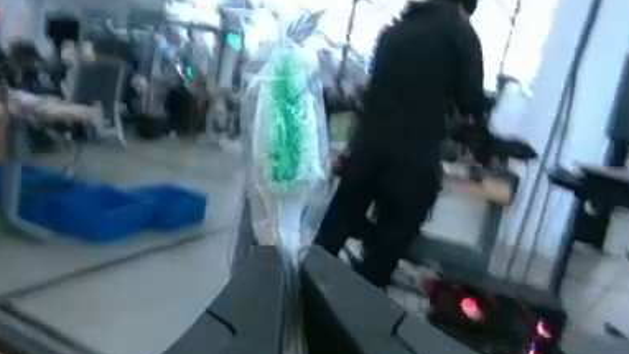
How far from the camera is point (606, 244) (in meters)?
3.115

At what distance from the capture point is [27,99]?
104.88 inches

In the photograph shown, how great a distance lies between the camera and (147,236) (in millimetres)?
3316

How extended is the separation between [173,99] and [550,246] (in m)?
3.609

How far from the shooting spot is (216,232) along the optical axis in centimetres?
369.6

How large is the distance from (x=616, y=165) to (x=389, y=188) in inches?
47.70

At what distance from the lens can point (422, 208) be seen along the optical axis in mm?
2212

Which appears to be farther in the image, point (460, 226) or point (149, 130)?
point (149, 130)

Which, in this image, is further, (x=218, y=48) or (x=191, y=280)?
(x=218, y=48)

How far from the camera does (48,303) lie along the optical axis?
220.1 cm

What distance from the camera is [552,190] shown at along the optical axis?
3.126m

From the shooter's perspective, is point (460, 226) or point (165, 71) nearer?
point (460, 226)

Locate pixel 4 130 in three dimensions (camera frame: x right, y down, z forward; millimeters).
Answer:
(-1728, -257, 2747)

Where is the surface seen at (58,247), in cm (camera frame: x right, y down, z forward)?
(-143.3, 39.9, 280.8)

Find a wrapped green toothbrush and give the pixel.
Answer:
(285, 124)

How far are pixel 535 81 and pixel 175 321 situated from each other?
2.628 meters

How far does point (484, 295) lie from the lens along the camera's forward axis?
2.272 metres

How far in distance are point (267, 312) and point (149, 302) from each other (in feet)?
8.423
